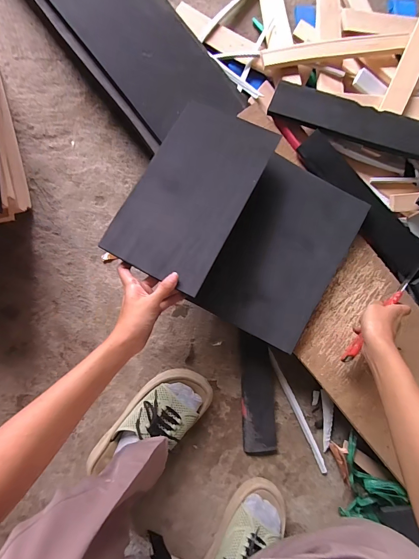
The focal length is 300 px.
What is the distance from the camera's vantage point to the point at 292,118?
0.557 meters

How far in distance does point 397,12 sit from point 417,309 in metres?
0.648

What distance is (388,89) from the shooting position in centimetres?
54.2

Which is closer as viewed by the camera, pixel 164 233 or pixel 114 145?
pixel 164 233

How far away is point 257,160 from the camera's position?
463 mm

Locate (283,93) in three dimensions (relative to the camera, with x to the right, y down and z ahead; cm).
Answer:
(13.3, -33.2, 55.8)

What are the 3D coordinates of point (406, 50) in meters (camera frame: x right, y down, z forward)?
(0.349, -0.403, 0.553)

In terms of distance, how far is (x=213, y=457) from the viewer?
523 millimetres

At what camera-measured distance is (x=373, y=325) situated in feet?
1.294

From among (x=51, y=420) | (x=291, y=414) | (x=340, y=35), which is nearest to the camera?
(x=51, y=420)

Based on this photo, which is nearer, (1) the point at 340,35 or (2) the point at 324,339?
(2) the point at 324,339

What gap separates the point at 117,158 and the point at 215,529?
2.299ft

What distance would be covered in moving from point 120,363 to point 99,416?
9.11 inches

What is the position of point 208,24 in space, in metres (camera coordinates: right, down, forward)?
(-0.002, -0.495, 0.620)

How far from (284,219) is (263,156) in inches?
3.92

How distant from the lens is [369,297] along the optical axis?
514mm

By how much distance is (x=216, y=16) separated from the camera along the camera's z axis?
629 millimetres

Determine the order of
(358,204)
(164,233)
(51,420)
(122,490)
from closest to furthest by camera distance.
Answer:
(122,490), (51,420), (164,233), (358,204)

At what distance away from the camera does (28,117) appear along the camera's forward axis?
57.5 centimetres

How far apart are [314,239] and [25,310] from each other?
514 millimetres

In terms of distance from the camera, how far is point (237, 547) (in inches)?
17.40

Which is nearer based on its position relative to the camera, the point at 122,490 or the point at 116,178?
the point at 122,490

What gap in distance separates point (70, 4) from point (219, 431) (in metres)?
0.786
